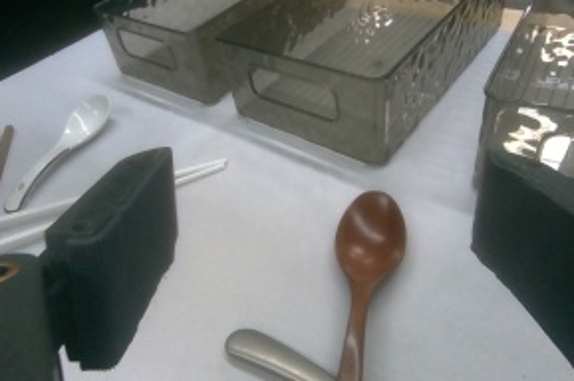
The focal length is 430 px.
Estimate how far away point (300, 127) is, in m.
0.346
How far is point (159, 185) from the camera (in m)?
0.089
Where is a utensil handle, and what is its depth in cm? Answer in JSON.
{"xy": [249, 346], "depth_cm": 22.1}
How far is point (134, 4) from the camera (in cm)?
47.6
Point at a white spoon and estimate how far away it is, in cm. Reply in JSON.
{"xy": [88, 118], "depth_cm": 40.6}
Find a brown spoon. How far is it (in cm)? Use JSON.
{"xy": [372, 227], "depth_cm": 25.4}
